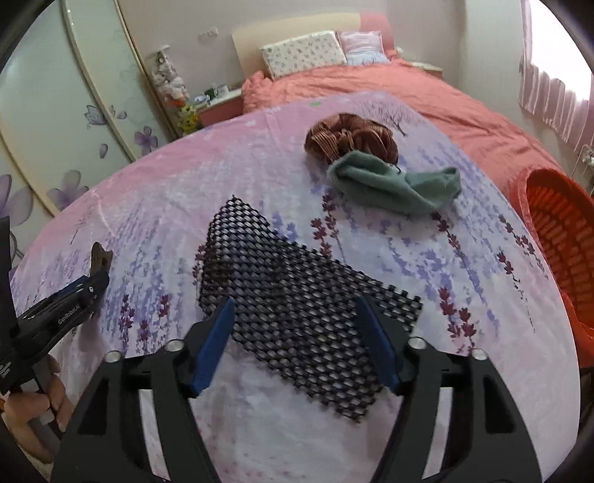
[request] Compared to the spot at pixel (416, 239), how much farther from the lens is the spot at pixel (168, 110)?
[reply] approx. 148.5 cm
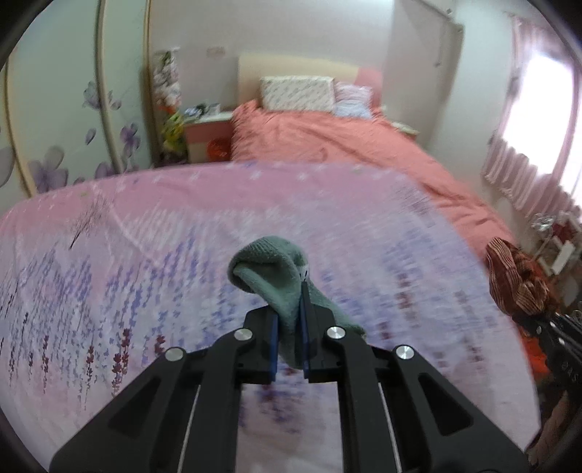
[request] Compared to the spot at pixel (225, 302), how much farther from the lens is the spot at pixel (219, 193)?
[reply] approx. 12.3 cm
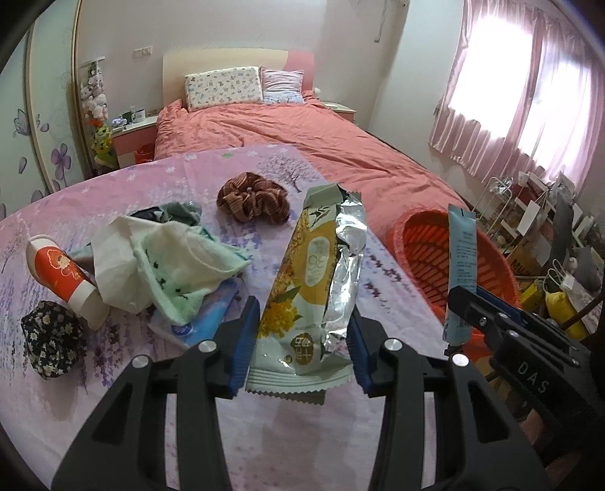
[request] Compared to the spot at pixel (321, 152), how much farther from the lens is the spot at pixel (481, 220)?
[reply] approx. 64.7 cm
